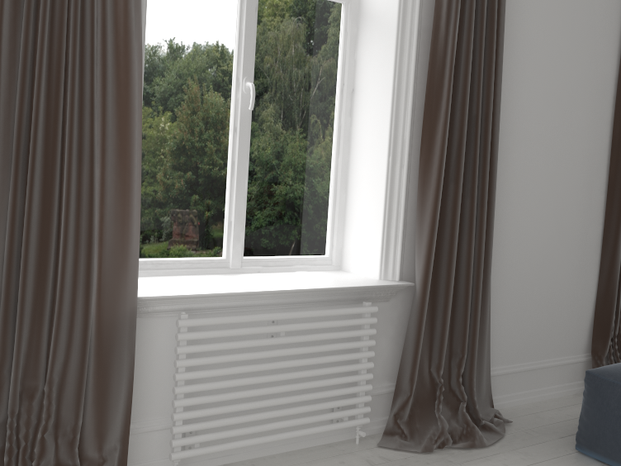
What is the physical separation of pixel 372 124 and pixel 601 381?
1465mm

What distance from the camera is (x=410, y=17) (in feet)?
10.2

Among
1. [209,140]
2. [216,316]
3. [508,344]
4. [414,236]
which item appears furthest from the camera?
[508,344]

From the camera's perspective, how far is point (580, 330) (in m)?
4.02

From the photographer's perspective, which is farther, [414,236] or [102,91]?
[414,236]

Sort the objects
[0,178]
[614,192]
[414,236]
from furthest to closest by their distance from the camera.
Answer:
[614,192]
[414,236]
[0,178]

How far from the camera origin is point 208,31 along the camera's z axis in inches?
118

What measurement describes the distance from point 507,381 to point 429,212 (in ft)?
3.76

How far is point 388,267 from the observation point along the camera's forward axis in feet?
10.6

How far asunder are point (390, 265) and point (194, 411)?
42.6 inches

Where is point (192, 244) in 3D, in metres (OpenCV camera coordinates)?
(-0.49, 0.05, 3.06)

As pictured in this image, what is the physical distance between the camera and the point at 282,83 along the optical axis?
127 inches

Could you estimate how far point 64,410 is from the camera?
2361 mm

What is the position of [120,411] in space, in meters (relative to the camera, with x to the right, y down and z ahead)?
(-0.62, 0.59, 2.44)

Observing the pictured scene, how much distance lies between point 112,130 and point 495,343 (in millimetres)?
2204

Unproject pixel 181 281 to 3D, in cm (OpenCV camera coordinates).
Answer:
(-50, 19, 285)

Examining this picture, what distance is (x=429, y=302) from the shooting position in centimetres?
323

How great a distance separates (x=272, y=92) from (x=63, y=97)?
43.5 inches

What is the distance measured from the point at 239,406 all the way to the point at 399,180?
1182mm

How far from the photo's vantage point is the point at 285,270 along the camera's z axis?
3.29 m

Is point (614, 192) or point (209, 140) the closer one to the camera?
point (209, 140)

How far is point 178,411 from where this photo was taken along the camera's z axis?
2.62m
